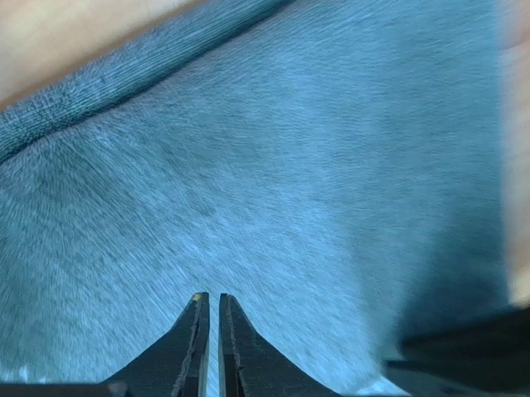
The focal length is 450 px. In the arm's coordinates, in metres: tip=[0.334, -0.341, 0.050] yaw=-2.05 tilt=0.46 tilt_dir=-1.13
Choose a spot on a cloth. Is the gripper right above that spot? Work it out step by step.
Cloth: at (256, 161)
Spot straight below the gripper: (186, 248)
Offset right in the picture ≈ 0.029 m
Offset up in the picture ≈ 0.034 m
Picture right, in the arm's axes = (cos(yaw), sin(yaw)) = (cos(-2.05), sin(-2.05)) = (-0.461, -0.887)
Picture up, in the arm's axes = (-sin(yaw), cos(yaw)) = (0.887, -0.461)
Move = offset right * picture right + offset up * picture up = 0.029 * (-0.461, -0.887) + 0.034 * (0.887, -0.461) = (0.017, -0.041) m
Goal = tip + move = (0.334, -0.341) + (0.017, -0.041) = (0.351, -0.382) m
Length of the move = sqrt(0.017^2 + (-0.041)^2) = 0.044 m
Lined up (within 0.02 m)? 0.044 >= 0.02, so no
